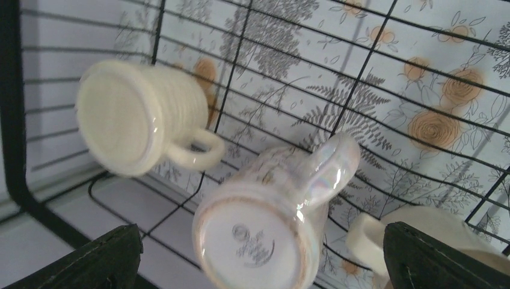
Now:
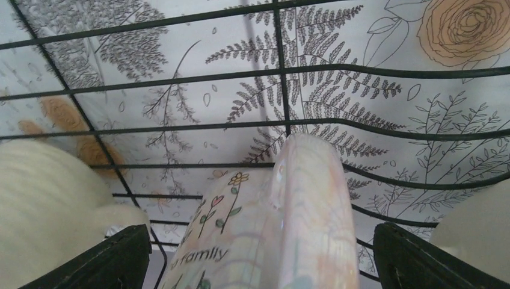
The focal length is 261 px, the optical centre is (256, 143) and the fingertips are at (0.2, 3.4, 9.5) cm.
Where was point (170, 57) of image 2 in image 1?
[289, 76]
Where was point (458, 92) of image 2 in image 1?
[416, 162]
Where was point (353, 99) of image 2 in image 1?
[366, 141]
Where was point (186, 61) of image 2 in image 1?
[296, 82]
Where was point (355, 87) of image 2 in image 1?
[370, 136]
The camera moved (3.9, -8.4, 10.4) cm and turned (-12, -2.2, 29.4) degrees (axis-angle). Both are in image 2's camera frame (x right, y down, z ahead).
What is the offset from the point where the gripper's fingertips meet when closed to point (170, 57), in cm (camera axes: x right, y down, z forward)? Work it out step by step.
In image 1: (289, 76)
Lens distortion: small
Without the rotation = (289, 76) rotated by (12, 2.2, -29.4) degrees = (247, 4)
Parallax in x = 247 - 170 = 77 px
Pixels from centre = 247 - 256 = -9 px
Depth = (focal length * move right - pixels from centre * move ahead) / parallax = (261 * 3.9 - (-9) * 10.4) / 77 = (1017.9 - (-93.6)) / 77 = 1111.5 / 77 = 14.4 cm
Right of the camera = (x - centre x) * depth / focal length = (170 - 256) * 14.4 / 261 = -4.7 cm
Down from the camera = (y - centre y) * depth / focal length = (57 - 143) * 14.4 / 261 = -4.7 cm
Offset = (right, down, depth) - fingertips = (-4.7, -4.7, 14.4) - (0.2, 3.4, 9.5) = (-4.9, -8.1, 4.9) cm
Between the fingers? no
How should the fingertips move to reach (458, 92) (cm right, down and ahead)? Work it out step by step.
In image 1: (416, 162)
Lens distortion: small
Without the rotation = (416, 162) rotated by (12, 2.2, -29.4) degrees = (410, 20)
Parallax in y = 20 - 92 = -72 px
Pixels from centre = 20 - 143 = -123 px
Depth = (focal length * move down - pixels from centre * move ahead) / parallax = (261 * (-8.4) - (-123) * 10.4) / (-72) = (-2192.4 - (-1279.2)) / (-72) = -913.2 / (-72) = 12.7 cm
Right of the camera: about 10.0 cm
Down from the camera: about -2.5 cm
Offset = (right, down, depth) - fingertips = (10.0, -2.5, 12.7) - (0.2, 3.4, 9.5) = (9.8, -5.9, 3.2) cm
Between the fingers? no
